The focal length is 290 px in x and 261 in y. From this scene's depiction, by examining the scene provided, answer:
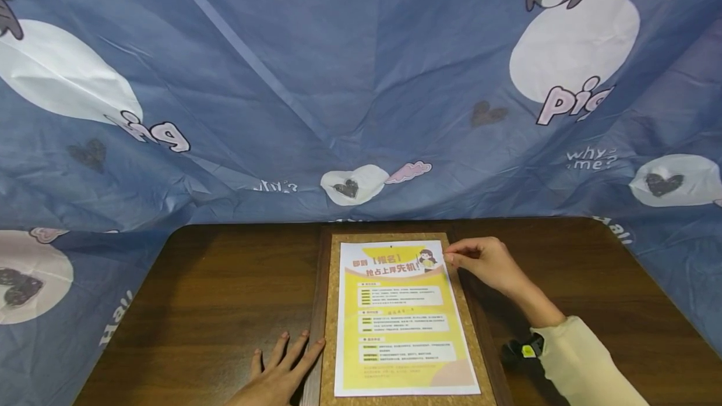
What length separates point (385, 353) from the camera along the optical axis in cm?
45.9

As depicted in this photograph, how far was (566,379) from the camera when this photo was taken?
34.2 centimetres

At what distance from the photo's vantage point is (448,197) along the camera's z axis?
594 mm

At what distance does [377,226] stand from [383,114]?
1.137 feet

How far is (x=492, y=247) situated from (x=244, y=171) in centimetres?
39.6

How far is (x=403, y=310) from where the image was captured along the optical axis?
0.514 m

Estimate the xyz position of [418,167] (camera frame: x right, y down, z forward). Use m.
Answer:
(0.106, -0.071, 0.536)

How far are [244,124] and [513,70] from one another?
36.7 centimetres

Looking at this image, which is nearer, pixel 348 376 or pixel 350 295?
pixel 348 376

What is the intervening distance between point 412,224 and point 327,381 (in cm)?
37.9

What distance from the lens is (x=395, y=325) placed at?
493 millimetres

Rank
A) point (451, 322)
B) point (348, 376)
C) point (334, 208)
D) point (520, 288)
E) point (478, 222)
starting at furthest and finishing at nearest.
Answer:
point (478, 222)
point (334, 208)
point (451, 322)
point (348, 376)
point (520, 288)

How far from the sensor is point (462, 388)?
16.56 inches

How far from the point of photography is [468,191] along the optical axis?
22.82 inches

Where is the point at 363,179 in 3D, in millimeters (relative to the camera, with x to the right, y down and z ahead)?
(4, -44, 493)

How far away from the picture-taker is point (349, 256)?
0.597m

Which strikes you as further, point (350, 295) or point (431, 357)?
point (350, 295)

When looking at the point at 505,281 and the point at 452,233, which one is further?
the point at 452,233

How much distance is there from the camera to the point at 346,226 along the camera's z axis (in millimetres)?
661

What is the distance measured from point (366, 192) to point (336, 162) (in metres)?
0.111

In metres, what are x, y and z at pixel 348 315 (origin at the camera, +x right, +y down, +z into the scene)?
(-0.022, 0.216, 0.503)

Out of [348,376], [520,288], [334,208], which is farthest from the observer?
[334,208]

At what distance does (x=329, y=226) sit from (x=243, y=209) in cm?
18.7
